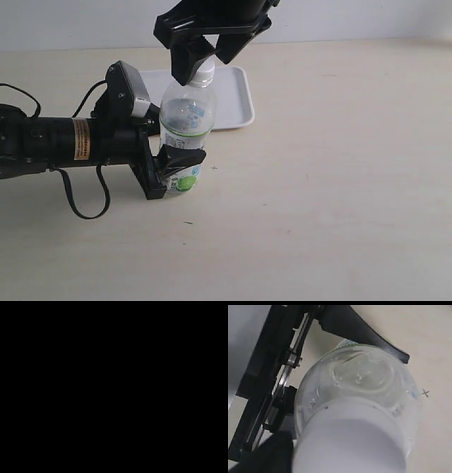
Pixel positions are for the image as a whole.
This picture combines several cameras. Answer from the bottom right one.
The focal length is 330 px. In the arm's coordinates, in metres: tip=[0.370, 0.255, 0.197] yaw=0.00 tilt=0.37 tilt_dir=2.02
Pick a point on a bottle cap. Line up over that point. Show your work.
Bottle cap: at (348, 472)
Where the gripper would land: (377, 455)
Error right in the picture ≈ -0.008 m
Error up in the picture ≈ -0.004 m
Picture right, in the arm's axes = (cos(yaw), sin(yaw)) = (cos(0.00), sin(0.00)) = (1.000, 0.000)
Picture up, in the arm's axes = (-sin(yaw), cos(yaw)) = (0.000, 1.000)
Move = error right × picture right + error up × picture up = -0.008 × (1.000, 0.000) + (-0.004) × (0.000, 1.000) = (-0.008, -0.004) m
Goal = tip + move = (0.370, 0.255) + (-0.008, -0.004) = (0.362, 0.251) m
Distance to move = √((-0.008)² + (-0.004)²) = 0.009 m
Lined up to begin with (within 0.02 m)? 0.009 < 0.02, so yes
